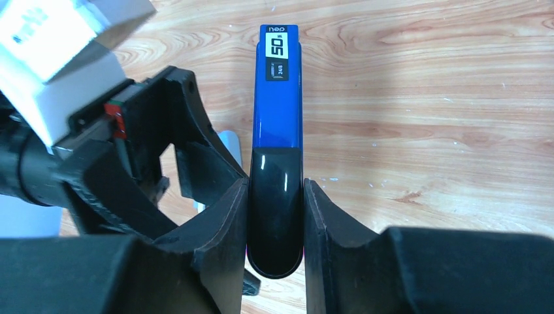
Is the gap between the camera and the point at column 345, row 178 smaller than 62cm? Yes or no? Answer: yes
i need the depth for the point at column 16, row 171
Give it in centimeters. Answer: Somewhere near 14.5cm.
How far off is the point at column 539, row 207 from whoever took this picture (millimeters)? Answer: Close to 219mm.
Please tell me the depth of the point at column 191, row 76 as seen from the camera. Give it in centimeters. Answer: Somewhere near 17.5cm.
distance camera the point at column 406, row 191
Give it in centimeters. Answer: 26.3cm or so.
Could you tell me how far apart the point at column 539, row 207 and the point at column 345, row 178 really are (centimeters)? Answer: It's about 15.4cm.
